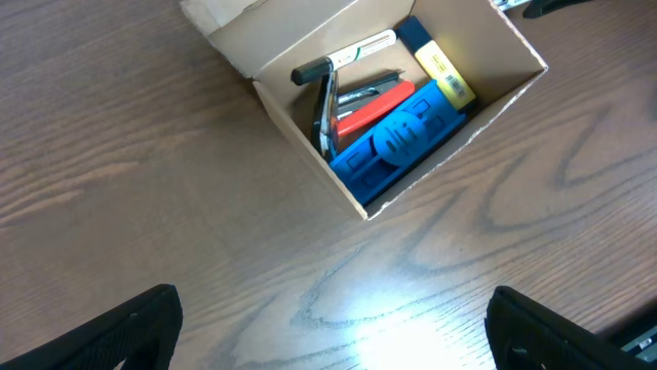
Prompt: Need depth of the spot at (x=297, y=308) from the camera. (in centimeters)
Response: Roughly 33.2 centimeters

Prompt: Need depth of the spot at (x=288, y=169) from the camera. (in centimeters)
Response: Roughly 34.4 centimeters

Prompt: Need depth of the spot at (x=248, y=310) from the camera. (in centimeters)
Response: Roughly 32.9 centimeters

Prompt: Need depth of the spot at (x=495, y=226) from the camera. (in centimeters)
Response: Roughly 34.8 centimeters

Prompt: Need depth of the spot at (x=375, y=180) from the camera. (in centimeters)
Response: Roughly 32.4 centimeters

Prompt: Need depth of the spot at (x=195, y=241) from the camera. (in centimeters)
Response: Roughly 33.4 centimeters

